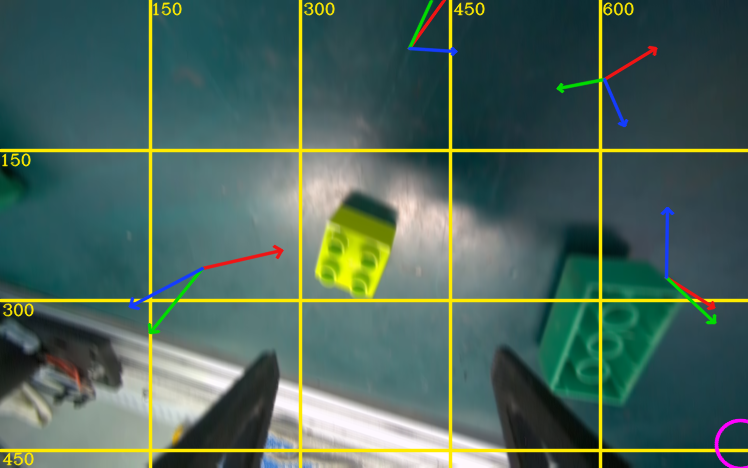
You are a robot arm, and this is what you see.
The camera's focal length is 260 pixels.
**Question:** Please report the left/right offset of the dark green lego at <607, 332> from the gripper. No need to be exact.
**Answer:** right by 10 centimetres

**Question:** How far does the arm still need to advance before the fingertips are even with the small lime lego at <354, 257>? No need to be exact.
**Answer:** 4 centimetres

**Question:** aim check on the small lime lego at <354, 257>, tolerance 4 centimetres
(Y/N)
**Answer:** Y

